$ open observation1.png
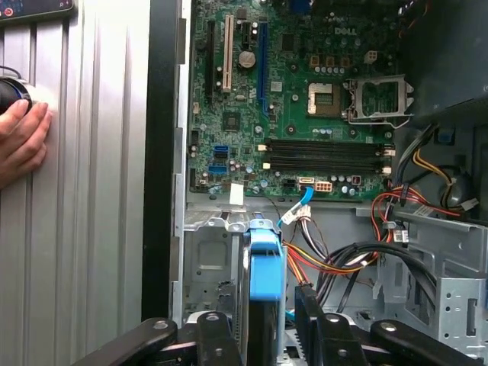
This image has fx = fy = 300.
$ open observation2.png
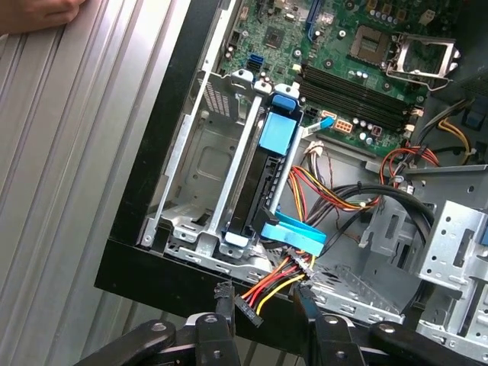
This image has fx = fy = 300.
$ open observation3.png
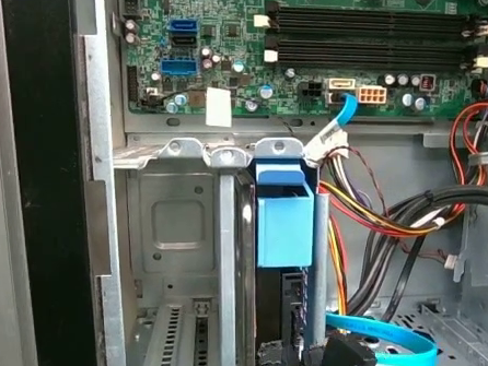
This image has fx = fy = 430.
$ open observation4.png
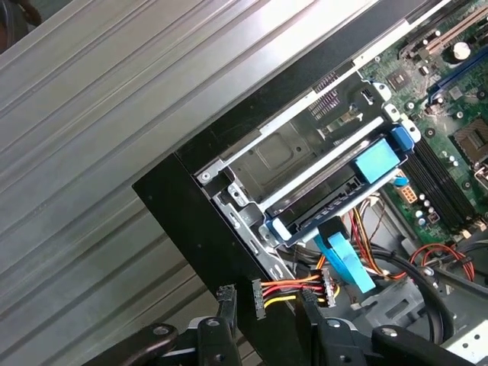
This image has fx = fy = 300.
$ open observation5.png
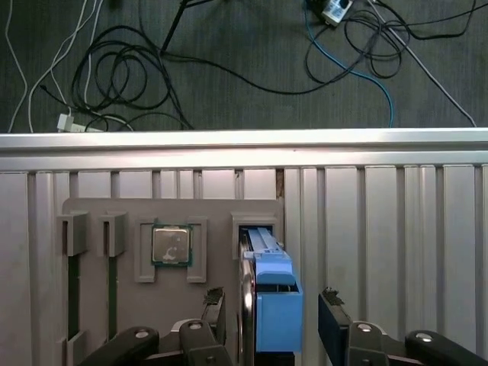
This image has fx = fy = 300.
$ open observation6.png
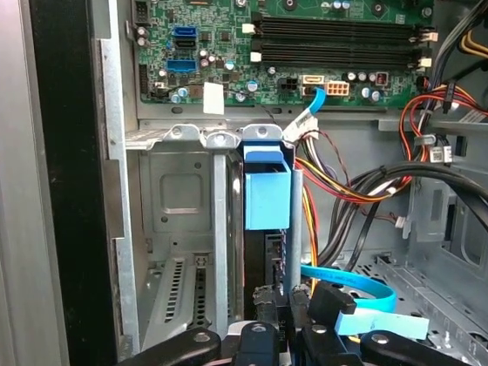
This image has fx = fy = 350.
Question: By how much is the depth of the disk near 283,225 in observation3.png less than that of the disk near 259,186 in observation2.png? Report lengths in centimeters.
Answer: 6.7 cm

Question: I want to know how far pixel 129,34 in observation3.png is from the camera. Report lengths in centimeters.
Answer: roughly 27.4 cm

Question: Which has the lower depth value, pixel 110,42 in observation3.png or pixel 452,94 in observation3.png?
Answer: pixel 110,42 in observation3.png

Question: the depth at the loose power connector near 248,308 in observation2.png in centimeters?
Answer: roughly 19.3 cm

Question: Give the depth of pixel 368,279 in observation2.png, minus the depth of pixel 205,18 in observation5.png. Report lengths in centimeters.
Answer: -77.4 cm

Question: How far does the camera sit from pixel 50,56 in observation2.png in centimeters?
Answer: roughly 37.6 cm

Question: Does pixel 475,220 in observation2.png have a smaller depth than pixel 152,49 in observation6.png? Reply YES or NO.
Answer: YES

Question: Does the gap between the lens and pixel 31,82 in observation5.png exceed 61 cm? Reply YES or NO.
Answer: YES

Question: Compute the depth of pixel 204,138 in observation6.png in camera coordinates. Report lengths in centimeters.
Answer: roughly 14.9 cm

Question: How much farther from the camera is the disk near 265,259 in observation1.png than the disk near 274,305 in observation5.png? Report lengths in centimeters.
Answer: 7.9 cm

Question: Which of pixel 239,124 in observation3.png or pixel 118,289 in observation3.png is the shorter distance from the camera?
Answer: pixel 118,289 in observation3.png

